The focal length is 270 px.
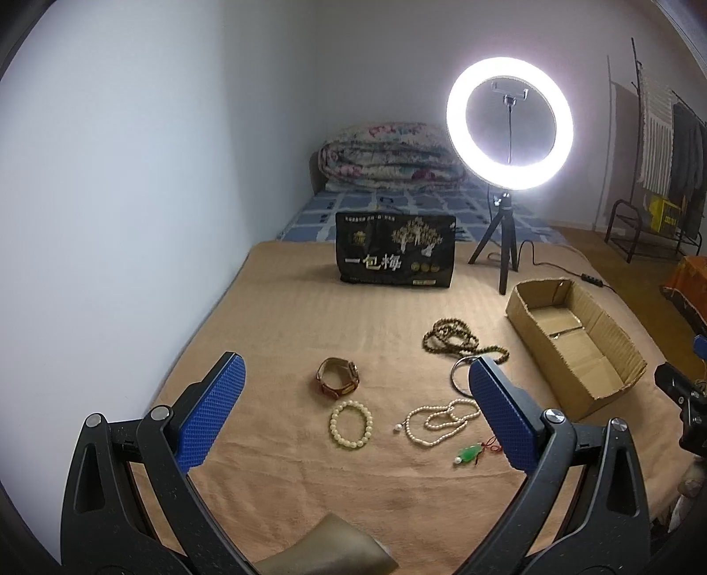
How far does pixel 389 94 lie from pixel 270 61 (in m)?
0.879

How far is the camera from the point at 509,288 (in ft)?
1.707

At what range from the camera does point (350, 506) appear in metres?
0.211

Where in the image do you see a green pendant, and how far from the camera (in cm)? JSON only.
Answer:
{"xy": [469, 454], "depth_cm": 24.6}

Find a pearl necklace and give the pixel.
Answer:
(442, 420)

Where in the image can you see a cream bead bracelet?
(350, 425)

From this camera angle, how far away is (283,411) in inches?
12.46

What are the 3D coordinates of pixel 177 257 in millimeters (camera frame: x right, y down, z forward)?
(-313, -38, 409)

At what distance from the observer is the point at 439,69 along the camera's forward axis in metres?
1.182

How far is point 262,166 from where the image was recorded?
2.371 ft

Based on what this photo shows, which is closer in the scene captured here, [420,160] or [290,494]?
[290,494]

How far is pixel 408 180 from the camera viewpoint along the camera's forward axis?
3.930ft

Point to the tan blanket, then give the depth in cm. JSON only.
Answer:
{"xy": [274, 319], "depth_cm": 47.5}

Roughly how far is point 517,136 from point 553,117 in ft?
0.300

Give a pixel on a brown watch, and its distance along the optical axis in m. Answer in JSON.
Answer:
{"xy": [338, 377], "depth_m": 0.365}

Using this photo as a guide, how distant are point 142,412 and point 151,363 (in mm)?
85

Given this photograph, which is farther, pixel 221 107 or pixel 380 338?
pixel 221 107

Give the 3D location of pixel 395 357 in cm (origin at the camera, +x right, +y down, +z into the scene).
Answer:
(6.1, 11.6, 39.1)

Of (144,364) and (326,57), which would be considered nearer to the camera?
(144,364)

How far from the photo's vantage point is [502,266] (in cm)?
50.8

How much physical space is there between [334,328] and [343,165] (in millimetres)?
934

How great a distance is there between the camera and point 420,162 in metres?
1.148

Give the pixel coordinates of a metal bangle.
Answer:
(460, 376)
